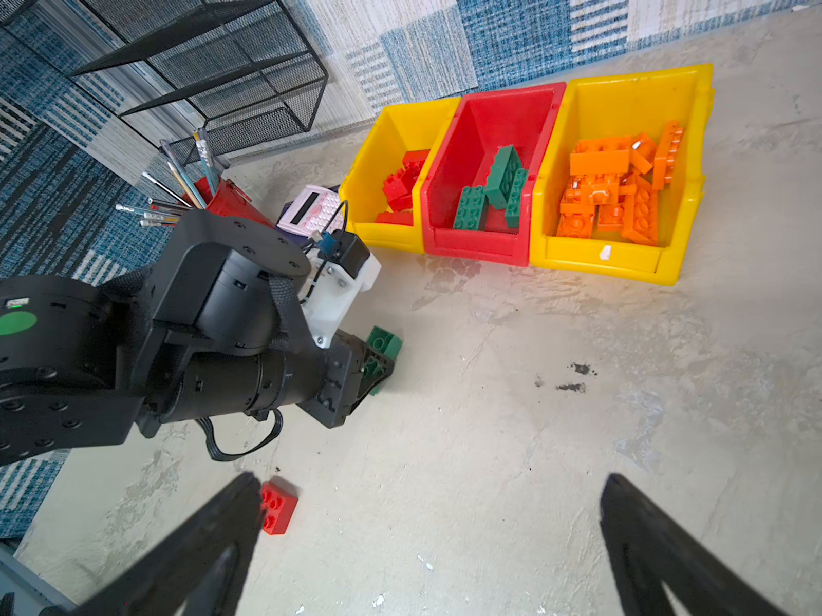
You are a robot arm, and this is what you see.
need distance the calculator at (307, 214) to the red bin at (503, 118)
In centimetres, please.
30.7 centimetres
What is the distance between the camera and the red bin at (503, 118) (centimetres)?
41.1 centimetres
Work out how long the yellow bin at (616, 106) is. In centimetres, please.
18.1 centimetres
